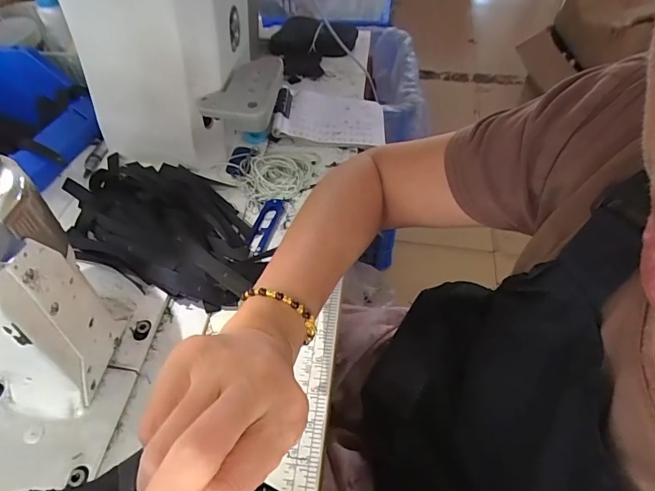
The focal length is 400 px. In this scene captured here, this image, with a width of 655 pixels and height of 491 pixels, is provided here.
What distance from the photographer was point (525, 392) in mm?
243

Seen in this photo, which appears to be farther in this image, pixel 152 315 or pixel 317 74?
pixel 317 74

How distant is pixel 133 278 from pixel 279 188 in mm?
182

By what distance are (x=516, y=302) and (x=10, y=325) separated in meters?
0.30

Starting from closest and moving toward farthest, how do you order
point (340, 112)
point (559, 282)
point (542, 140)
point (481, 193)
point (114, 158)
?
point (559, 282) → point (542, 140) → point (481, 193) → point (114, 158) → point (340, 112)

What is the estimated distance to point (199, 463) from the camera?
0.13 m

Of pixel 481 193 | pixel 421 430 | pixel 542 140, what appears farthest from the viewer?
pixel 421 430

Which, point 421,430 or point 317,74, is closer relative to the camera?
point 421,430

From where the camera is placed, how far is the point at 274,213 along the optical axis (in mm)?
443

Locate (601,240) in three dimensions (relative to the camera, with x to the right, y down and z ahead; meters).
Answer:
(0.137, -0.002, 0.201)

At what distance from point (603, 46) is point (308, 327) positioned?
1.48 meters

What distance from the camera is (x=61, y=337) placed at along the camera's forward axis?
10.08 inches

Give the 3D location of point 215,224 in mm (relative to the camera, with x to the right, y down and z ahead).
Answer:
(-114, -22, 411)

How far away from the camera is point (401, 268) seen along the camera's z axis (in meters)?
1.22

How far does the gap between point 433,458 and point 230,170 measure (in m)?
0.37

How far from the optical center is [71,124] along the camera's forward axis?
0.49 meters

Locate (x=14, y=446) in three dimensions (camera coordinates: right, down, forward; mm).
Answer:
(-219, 141, 281)

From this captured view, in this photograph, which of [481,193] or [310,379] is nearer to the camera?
[481,193]

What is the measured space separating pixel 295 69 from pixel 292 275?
0.45 meters

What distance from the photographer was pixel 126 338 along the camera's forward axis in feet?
1.10

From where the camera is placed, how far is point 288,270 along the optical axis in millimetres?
274

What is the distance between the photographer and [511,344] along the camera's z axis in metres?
0.27

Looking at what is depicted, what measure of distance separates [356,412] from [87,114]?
0.50 m
